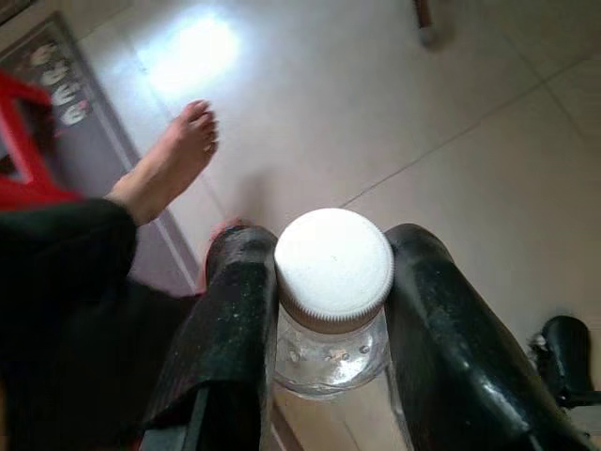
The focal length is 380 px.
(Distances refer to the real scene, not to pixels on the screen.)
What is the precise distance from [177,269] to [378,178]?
39.3 cm

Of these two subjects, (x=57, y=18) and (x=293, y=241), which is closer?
(x=293, y=241)

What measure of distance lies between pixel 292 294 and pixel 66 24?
97.7 centimetres

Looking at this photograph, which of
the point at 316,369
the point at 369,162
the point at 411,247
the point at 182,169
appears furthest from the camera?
the point at 369,162

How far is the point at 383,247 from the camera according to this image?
82 millimetres

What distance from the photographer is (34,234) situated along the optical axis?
0.940ft

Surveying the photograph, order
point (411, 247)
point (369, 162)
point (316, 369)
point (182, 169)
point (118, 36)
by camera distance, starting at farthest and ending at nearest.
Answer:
point (118, 36), point (369, 162), point (182, 169), point (316, 369), point (411, 247)

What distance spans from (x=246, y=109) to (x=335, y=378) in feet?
2.164

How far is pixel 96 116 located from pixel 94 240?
54.0cm

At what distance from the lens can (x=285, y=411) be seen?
64.1cm

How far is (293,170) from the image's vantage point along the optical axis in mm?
677

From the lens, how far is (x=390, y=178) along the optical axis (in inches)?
25.67

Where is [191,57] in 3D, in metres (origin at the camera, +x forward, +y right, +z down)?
(0.742, -0.218, -0.324)

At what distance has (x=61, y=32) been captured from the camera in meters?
0.800

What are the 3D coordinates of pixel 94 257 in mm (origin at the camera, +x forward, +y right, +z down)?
(333, -182, 29)

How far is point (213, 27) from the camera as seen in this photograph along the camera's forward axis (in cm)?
74.2

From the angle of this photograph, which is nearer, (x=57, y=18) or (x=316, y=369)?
(x=316, y=369)

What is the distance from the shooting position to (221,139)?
0.707 metres

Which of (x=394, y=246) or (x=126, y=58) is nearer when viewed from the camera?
(x=394, y=246)

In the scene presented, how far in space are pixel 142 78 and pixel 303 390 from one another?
0.791 metres

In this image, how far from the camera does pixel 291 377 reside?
0.365ft

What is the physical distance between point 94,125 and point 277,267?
82.4cm

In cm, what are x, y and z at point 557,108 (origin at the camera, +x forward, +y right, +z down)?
(63.5, 42.5, -19.3)
